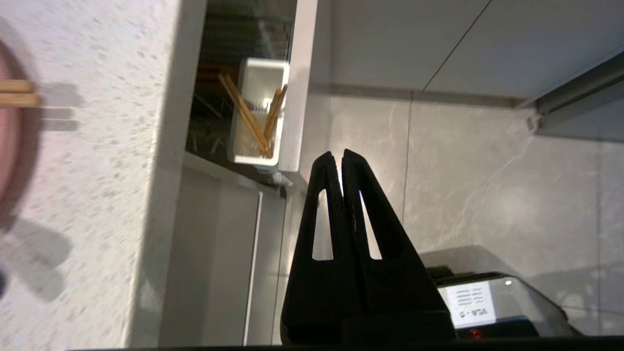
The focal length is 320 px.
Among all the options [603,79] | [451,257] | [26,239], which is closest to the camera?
[26,239]

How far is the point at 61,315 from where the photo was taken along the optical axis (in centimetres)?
19.7

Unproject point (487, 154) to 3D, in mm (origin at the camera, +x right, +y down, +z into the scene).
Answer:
(557, -85, 982)

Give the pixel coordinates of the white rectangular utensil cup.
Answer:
(256, 112)

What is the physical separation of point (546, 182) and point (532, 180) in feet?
0.141

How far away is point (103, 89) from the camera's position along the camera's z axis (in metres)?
0.221

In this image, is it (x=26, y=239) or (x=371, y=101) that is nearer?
(x=26, y=239)

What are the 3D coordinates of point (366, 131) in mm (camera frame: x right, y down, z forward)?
(180, -157, 1009)

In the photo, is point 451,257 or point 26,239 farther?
point 451,257

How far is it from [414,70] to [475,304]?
577 mm

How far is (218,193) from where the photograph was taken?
1.420 ft

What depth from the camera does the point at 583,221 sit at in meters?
0.951

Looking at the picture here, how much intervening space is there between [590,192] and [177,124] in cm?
120.1

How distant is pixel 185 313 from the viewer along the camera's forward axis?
338 millimetres

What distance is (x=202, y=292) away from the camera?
0.383 m

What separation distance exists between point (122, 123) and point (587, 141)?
47.95 inches

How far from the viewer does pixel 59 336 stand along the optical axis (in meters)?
0.194

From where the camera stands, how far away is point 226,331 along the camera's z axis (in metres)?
0.477
